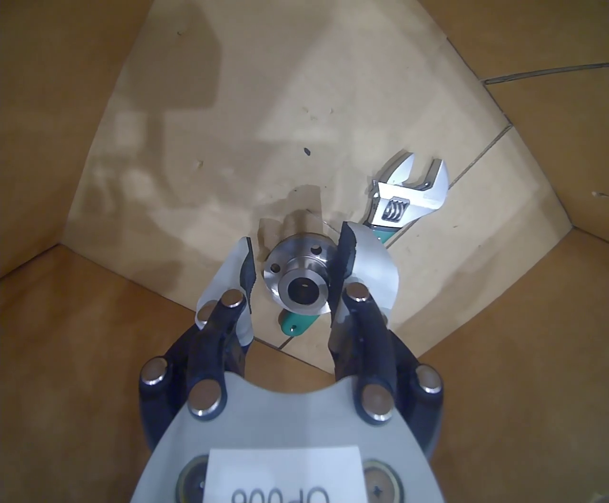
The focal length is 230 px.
Query: Tell me how far it is between the adjustable wrench near column 409, row 195 and pixel column 352, row 45. Answer in meters. Answer in a sentence.
Result: distance from the adjustable wrench near column 409, row 195 to pixel column 352, row 45 is roughly 0.083m
Query: So how much further back is the adjustable wrench near column 409, row 195 than pixel column 219, row 437, then in meters? Answer in a sentence.
Result: In this image, the adjustable wrench near column 409, row 195 is behind pixel column 219, row 437 by roughly 0.083m.
Query: If I'm looking through this camera, how far away is pixel column 328, row 124 in meters? Use a full sentence.
Result: The distance between the camera and pixel column 328, row 124 comes out to 0.122m.
Query: For the log: distance between pixel column 328, row 124 and pixel column 219, row 437 in meters? Answer in a sentence.
Result: The actual distance between pixel column 328, row 124 and pixel column 219, row 437 is close to 0.135m.
Query: What's the distance from my viewpoint to pixel column 117, row 226 in meters? Tell me briefly.
Result: The scene depth at pixel column 117, row 226 is 0.141m.
